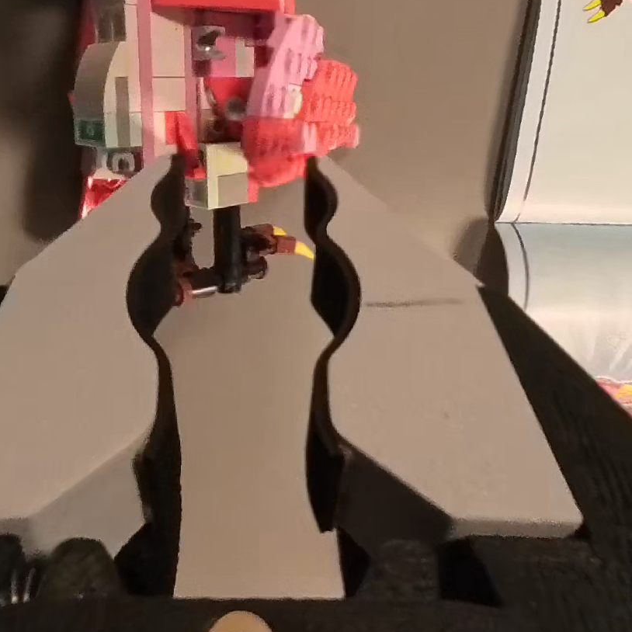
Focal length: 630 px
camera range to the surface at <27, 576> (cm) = 6.6
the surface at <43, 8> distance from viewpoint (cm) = 16.4
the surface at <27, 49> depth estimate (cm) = 16.7
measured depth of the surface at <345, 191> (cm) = 11.8
